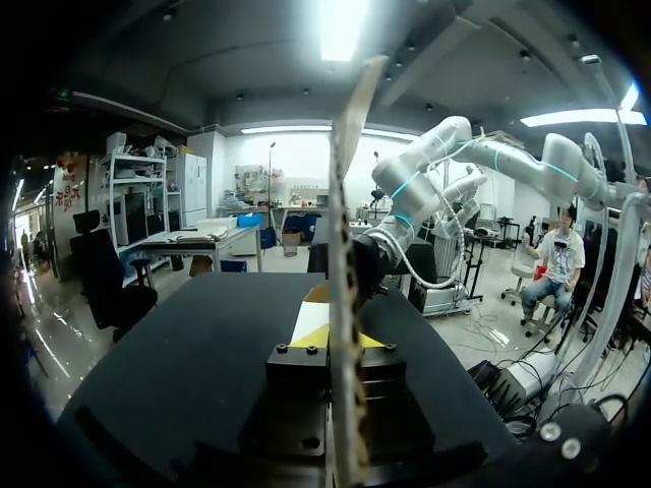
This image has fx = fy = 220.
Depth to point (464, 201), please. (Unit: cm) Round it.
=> 148 centimeters
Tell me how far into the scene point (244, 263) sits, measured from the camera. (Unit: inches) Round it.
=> 85 inches
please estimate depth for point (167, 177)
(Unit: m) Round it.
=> 2.71 meters
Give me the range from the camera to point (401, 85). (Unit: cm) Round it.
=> 259 centimeters
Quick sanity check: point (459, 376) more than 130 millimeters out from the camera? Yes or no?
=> yes
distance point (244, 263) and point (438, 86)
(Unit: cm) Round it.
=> 440 centimeters
